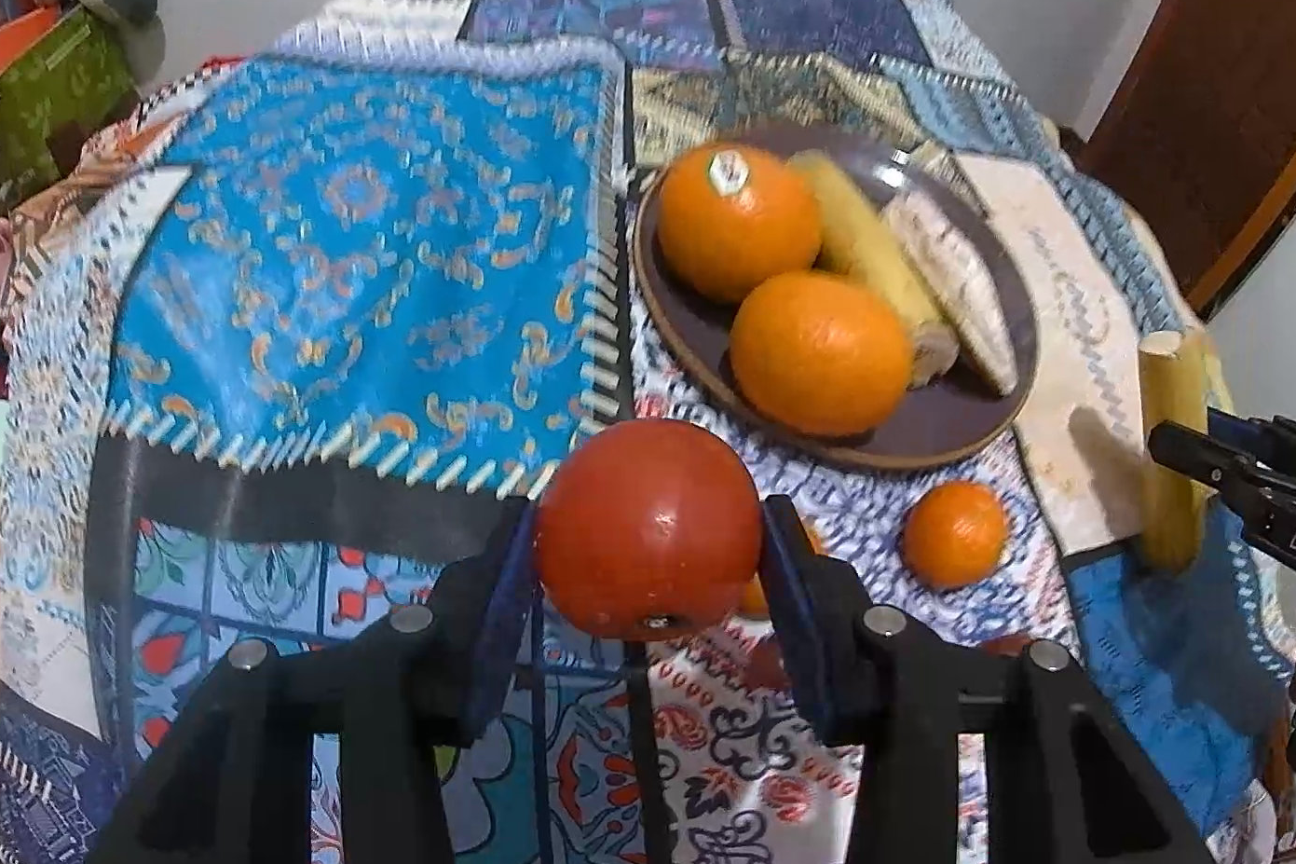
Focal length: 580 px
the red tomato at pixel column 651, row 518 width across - 4.3 cm
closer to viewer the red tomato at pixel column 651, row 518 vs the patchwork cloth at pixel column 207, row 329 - The red tomato
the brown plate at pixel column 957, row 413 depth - 21.0 cm
